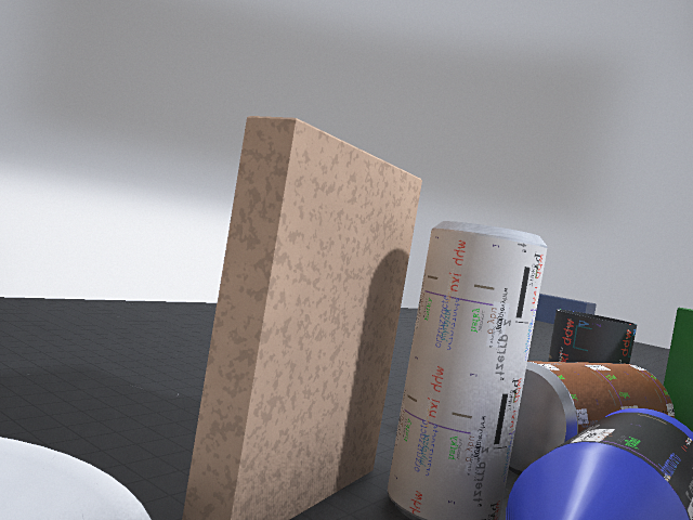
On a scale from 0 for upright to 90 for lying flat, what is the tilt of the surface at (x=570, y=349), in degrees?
1

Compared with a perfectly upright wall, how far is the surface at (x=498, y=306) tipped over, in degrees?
0

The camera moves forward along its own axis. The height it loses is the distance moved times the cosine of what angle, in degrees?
88

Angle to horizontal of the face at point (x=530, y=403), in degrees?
90

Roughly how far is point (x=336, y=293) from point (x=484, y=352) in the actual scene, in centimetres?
6.8

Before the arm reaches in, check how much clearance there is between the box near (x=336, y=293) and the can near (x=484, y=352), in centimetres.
1.7

